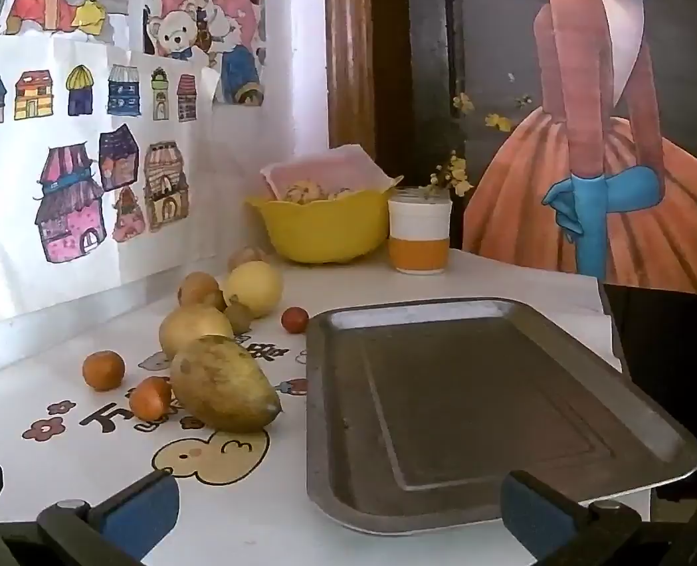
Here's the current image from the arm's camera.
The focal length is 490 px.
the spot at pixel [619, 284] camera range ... 36.2 inches
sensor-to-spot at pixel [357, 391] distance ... 12.9 inches
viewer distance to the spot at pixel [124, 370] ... 14.3 inches
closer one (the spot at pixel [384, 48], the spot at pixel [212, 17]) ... The spot at pixel [212, 17]
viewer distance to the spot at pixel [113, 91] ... 17.6 inches
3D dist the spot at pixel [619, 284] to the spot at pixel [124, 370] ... 36.4 inches
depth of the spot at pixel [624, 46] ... 31.3 inches
